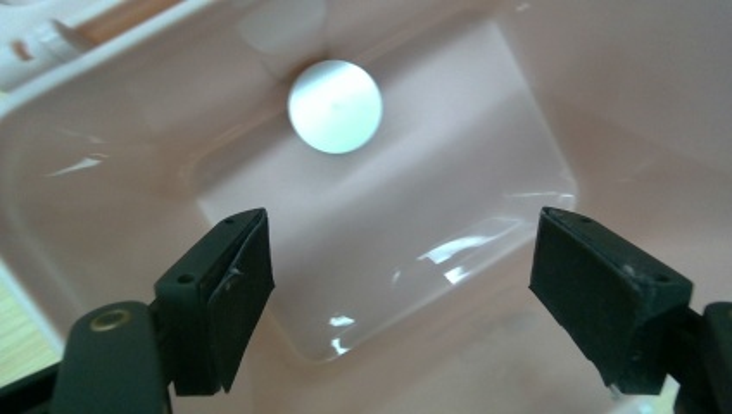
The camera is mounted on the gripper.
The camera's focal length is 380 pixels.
- Does the gap between the lens and pixel column 675, row 311 exceed 4 centimeters?
[A] No
[B] Yes
- B
- Does the gap between the lens and pixel column 396, row 183 exceed 40 centimeters?
[A] No
[B] Yes
- A
- Does the gap between the lens and pixel column 662, row 64 exceed 21 centimeters?
[A] No
[B] Yes
- A
